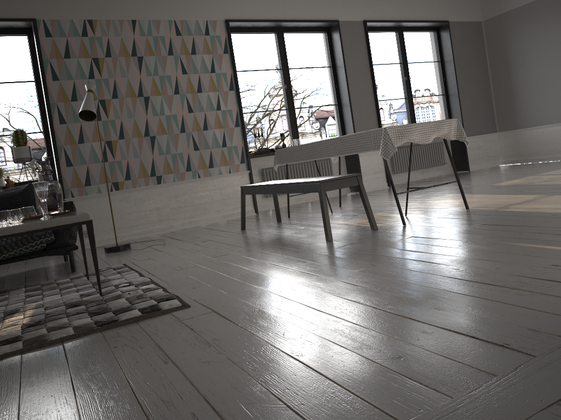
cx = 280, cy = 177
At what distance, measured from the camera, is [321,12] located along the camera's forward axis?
7.15 metres

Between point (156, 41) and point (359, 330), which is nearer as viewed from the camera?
point (359, 330)

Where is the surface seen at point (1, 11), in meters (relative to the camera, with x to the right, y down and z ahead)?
(-3.02, -1.80, 5.24)

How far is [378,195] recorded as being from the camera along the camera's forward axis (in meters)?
6.56

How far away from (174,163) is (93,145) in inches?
37.9

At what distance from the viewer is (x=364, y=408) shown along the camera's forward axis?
118cm

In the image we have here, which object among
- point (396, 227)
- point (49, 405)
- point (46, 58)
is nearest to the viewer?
point (49, 405)

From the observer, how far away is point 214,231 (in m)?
5.28

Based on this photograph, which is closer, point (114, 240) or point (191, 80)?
point (114, 240)

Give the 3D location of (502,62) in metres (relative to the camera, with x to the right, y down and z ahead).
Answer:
(3.90, -2.02, 8.52)

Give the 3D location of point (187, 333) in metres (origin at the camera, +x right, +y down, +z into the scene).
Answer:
(-0.37, 0.63, 1.95)

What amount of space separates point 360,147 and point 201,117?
279 centimetres

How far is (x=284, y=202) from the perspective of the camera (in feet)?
23.1

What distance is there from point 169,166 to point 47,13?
219cm

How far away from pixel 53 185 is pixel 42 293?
2.36ft

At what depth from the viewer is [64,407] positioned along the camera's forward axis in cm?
145

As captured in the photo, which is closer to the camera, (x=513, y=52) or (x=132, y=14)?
(x=132, y=14)

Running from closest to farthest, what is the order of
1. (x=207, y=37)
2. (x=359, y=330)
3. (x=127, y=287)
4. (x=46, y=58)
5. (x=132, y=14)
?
(x=359, y=330) < (x=127, y=287) < (x=46, y=58) < (x=132, y=14) < (x=207, y=37)

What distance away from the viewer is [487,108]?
8.71 meters

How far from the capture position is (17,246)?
3.69m

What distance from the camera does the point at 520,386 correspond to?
1.18m

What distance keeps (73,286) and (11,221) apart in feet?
2.04

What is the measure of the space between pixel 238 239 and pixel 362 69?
413 cm
